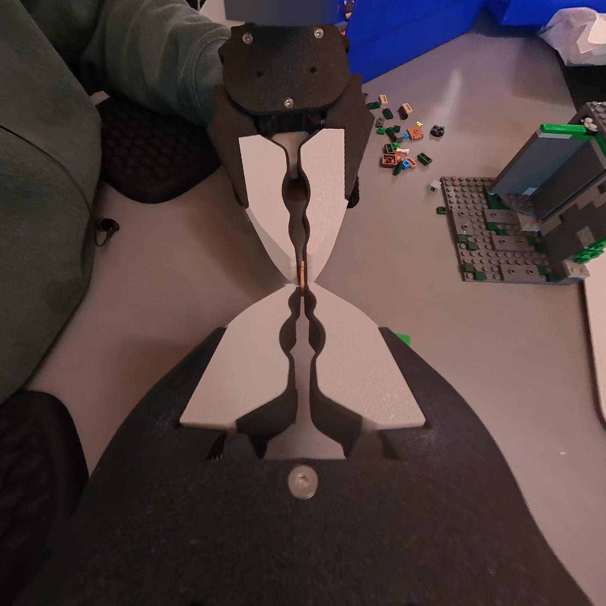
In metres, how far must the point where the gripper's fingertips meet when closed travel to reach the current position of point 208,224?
0.166

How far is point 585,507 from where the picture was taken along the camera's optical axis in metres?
0.169

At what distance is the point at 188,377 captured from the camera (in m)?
0.076

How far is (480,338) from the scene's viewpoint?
0.699 ft

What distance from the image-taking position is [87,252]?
237 millimetres

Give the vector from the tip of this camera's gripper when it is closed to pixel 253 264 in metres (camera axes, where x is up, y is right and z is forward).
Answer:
(0.029, -0.047, 0.097)

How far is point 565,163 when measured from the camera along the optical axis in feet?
0.734

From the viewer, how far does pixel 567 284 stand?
229mm

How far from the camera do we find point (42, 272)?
7.40 inches

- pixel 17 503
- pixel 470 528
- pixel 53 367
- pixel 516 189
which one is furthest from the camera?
pixel 516 189

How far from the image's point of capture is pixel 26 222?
0.179 meters

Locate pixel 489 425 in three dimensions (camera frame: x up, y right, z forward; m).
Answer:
(-0.091, 0.138, 0.188)

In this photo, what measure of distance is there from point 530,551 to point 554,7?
2.089 ft

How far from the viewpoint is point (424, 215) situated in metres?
0.263

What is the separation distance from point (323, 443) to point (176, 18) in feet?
1.280

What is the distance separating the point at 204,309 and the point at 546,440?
0.925 ft

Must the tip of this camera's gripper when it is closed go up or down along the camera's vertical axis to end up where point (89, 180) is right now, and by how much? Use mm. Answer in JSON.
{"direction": "up", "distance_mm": 100}

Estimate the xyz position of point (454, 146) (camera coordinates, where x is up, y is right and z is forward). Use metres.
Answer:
(0.185, 0.179, 0.301)

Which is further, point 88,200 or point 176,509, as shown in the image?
point 88,200

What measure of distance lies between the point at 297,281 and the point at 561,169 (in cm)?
26.4

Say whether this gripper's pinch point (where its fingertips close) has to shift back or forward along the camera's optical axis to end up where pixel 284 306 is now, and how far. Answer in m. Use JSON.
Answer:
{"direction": "back", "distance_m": 0.037}

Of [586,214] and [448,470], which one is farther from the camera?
[586,214]

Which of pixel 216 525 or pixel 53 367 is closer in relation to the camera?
pixel 216 525

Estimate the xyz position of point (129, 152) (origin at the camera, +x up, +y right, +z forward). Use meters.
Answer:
(0.160, -0.185, 0.270)

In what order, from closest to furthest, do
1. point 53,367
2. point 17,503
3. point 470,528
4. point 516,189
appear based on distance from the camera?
1. point 470,528
2. point 17,503
3. point 53,367
4. point 516,189

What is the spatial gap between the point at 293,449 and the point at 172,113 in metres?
0.361

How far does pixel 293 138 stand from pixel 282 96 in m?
0.026
